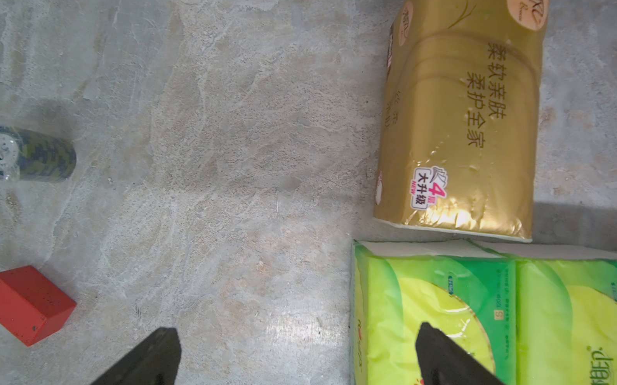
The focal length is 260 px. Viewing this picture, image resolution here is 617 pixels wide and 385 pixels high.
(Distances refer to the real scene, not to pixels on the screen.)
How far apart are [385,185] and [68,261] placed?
285 millimetres

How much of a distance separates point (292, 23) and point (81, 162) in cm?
22.4

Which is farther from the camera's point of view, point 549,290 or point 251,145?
point 251,145

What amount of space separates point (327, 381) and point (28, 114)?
1.155 feet

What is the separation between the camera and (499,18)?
0.16 meters

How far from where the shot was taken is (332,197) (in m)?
0.23

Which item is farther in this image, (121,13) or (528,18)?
(121,13)

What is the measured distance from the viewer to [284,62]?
0.753 feet

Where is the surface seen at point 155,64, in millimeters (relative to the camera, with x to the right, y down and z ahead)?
(-139, -109, 230)

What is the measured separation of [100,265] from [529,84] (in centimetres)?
35.4

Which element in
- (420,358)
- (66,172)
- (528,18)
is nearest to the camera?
(420,358)

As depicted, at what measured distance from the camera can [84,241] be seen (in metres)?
0.23

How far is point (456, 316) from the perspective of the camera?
6.50 inches

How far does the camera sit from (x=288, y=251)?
230 millimetres

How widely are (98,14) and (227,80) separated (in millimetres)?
132

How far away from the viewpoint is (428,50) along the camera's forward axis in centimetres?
16.8

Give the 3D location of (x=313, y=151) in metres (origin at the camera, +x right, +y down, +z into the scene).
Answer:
(0.004, -0.034, 0.230)

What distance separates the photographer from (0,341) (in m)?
0.23

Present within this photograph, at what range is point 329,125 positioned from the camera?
23.0 centimetres

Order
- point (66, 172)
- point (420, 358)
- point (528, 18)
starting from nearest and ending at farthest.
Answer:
point (420, 358) < point (528, 18) < point (66, 172)

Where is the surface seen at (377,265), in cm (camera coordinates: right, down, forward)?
(4.4, 4.4, 16.9)

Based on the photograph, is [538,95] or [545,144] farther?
[545,144]

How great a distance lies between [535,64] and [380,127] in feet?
0.34
